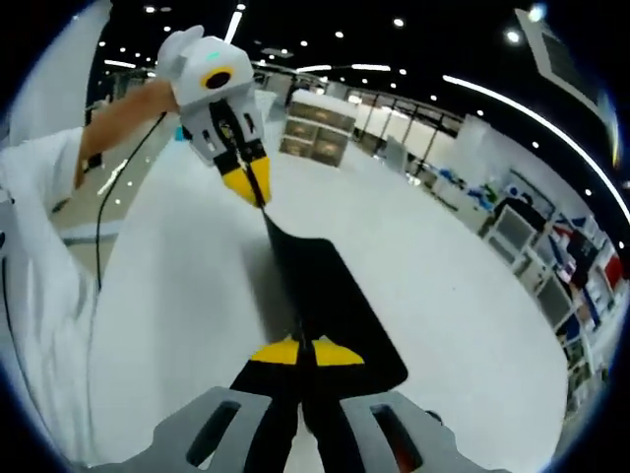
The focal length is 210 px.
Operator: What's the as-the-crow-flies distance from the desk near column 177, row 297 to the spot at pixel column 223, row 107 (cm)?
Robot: 21.1
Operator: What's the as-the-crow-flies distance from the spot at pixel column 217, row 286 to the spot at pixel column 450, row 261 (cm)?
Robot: 50.6
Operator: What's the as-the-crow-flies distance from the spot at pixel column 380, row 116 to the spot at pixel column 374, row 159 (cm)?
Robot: 514.6
